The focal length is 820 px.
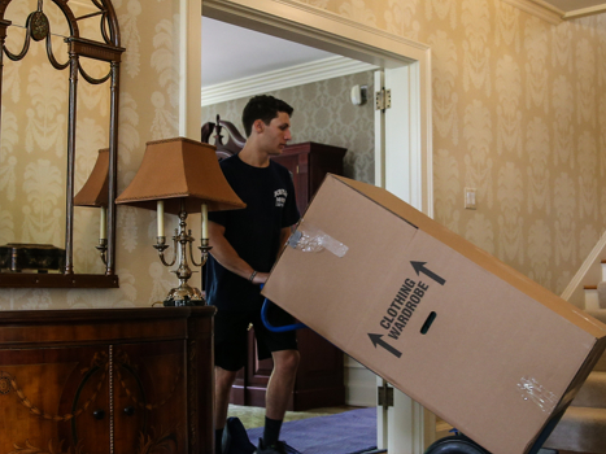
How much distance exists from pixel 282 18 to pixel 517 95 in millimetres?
1819

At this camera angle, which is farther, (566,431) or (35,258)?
(566,431)

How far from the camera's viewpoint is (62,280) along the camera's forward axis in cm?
253

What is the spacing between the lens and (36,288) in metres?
2.49

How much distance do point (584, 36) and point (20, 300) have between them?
4.06 metres

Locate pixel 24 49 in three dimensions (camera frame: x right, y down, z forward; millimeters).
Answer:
(-841, -536, 2541)

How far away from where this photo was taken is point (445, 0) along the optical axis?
4.11 m

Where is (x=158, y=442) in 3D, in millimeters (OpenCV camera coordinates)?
(-390, 587, 2247)

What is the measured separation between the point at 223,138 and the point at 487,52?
8.79 feet

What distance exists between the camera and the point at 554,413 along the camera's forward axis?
7.32ft

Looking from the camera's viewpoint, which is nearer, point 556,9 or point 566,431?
point 566,431

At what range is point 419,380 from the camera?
2274 mm

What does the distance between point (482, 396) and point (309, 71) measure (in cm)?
436

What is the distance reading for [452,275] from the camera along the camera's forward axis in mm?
2265

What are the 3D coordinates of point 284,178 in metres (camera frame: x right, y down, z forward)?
(-0.07, -0.20, 3.39)

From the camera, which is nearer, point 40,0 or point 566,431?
point 40,0

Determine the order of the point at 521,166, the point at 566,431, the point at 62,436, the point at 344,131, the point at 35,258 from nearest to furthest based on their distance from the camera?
the point at 62,436, the point at 35,258, the point at 566,431, the point at 521,166, the point at 344,131

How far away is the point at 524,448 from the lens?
7.21ft

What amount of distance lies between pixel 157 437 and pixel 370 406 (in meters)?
3.46

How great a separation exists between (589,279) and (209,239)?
120 inches

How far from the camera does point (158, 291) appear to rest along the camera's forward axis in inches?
110

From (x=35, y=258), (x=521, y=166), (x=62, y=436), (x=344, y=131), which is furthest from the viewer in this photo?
(x=344, y=131)

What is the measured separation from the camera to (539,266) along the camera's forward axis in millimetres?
4645
